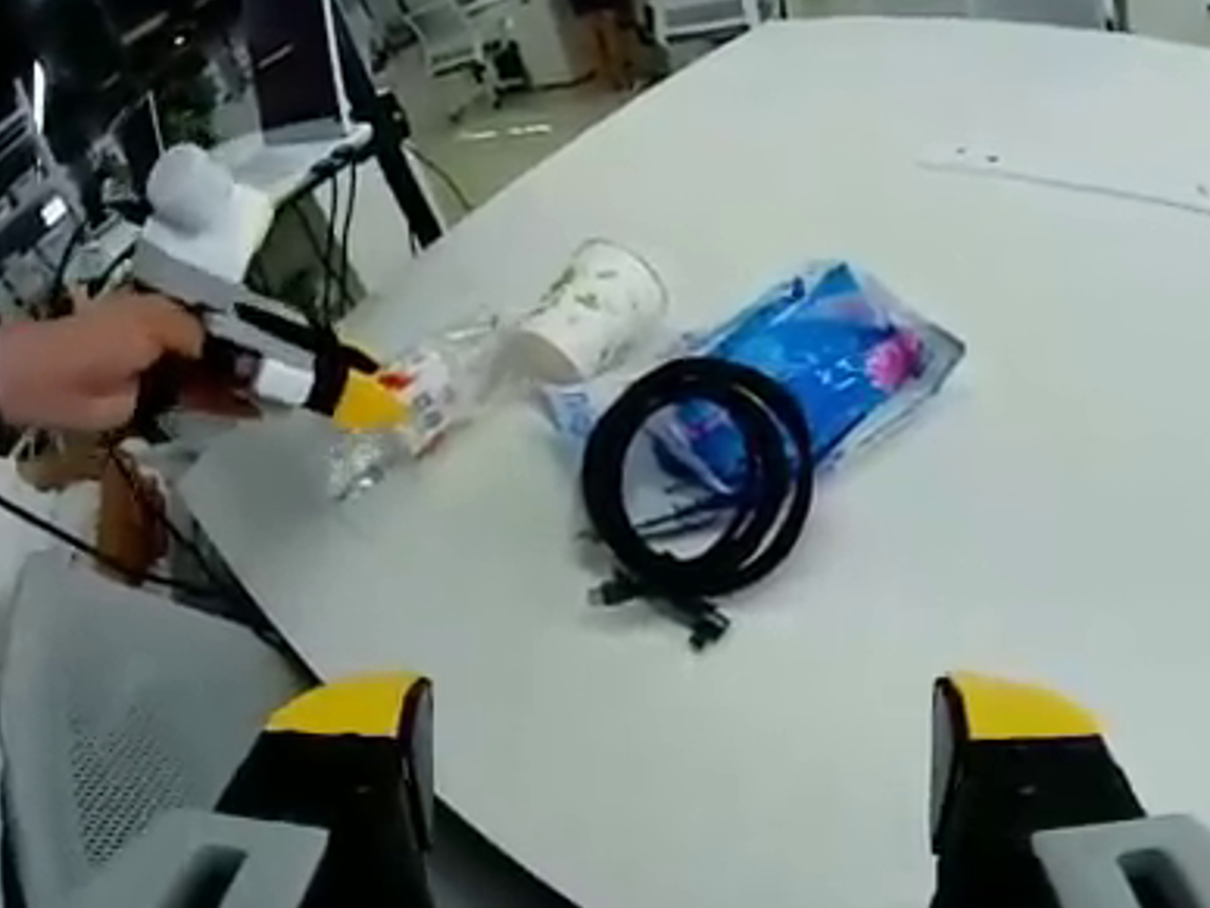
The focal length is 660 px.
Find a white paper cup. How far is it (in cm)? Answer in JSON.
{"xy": [603, 307], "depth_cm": 39.0}
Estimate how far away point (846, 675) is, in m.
0.24
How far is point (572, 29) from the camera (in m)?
3.81
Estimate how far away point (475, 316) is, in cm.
52.1
